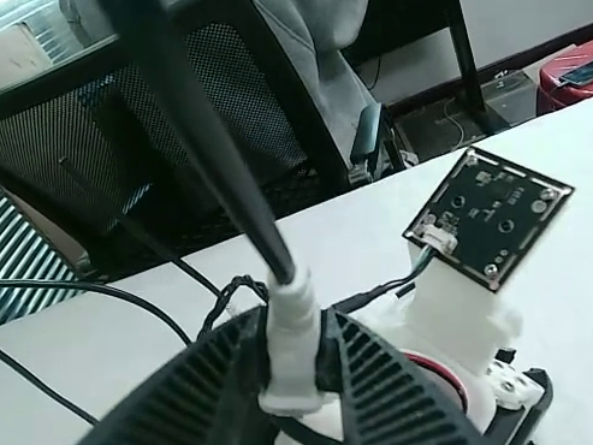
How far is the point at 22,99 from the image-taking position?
22.98 inches

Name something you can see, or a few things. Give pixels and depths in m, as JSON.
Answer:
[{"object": "white two-prong plug", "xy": [292, 316], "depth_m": 0.118}]

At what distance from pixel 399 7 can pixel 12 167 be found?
105.8 cm

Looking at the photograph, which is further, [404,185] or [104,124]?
[104,124]

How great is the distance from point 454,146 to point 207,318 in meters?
1.200

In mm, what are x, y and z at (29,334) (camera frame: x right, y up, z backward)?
(-266, -112, -543)

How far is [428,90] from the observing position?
5.365 ft

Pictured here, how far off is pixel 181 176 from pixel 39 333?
263 millimetres

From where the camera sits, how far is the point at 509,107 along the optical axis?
1489 millimetres

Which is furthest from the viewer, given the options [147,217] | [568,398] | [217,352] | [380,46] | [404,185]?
[380,46]

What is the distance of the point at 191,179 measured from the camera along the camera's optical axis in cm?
71.5

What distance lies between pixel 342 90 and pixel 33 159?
1.505 feet

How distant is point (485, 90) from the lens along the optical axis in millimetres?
1615

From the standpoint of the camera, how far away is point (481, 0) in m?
1.461

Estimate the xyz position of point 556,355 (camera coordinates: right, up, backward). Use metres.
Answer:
(0.135, -0.069, -0.283)

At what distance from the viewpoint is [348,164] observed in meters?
0.713

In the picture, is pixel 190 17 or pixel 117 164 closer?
pixel 190 17

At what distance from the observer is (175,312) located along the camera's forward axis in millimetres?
462
